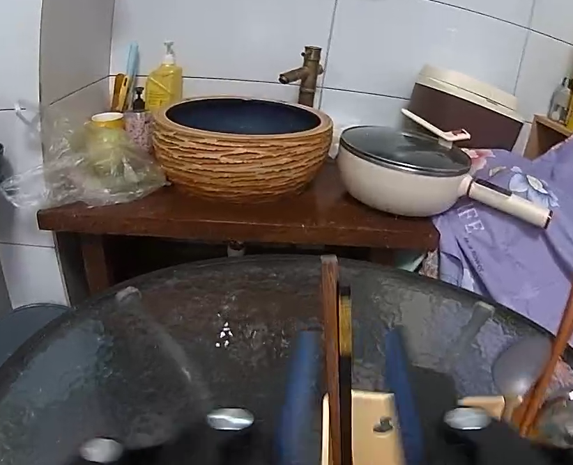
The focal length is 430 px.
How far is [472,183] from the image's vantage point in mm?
797

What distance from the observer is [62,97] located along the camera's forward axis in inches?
31.25

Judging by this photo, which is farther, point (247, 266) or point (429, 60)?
point (429, 60)

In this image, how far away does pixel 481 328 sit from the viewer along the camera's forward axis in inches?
21.72

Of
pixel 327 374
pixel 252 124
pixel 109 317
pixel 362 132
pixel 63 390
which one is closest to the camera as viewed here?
pixel 327 374

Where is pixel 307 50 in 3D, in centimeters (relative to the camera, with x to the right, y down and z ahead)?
(4.1, -44.9, 99.1)

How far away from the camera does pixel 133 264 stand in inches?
35.00

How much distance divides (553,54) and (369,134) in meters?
0.766

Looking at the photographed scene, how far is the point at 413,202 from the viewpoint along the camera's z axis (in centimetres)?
80.1

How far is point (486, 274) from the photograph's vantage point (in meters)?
0.776

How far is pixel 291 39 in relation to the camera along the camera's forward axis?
105.6 cm

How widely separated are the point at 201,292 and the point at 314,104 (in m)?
0.735

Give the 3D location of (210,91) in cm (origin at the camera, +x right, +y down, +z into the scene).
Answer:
(-21.3, -37.8, 110.7)

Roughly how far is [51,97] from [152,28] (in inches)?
15.58

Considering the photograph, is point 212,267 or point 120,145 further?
point 120,145

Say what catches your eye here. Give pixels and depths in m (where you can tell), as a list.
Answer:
- basin sink [245,150]: 0.743 m
- dark chopsticks [332,351]
- white pan [401,170]: 0.767 m

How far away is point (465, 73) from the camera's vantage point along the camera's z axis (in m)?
1.114

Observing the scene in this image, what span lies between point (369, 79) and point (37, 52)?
84.7cm
